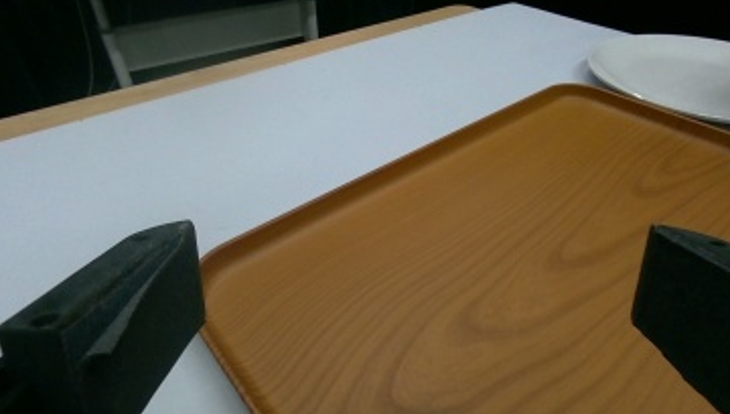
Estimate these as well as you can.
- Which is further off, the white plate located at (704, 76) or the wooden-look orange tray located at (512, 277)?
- Between the white plate located at (704, 76) and the wooden-look orange tray located at (512, 277), the more distant from the lens is the white plate.
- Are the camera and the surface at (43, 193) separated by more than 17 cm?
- yes
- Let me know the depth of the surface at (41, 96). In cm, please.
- The depth of the surface at (41, 96) is 142.7 cm.
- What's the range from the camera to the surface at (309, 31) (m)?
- Measured from the camera, the surface at (309, 31) is 1.853 m away.
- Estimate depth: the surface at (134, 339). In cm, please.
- The range from the camera to the surface at (134, 339) is 6.5 cm.
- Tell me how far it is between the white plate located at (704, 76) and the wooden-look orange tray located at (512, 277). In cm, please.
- The vector from the white plate located at (704, 76) to the wooden-look orange tray located at (512, 277) has a length of 35.9 cm.
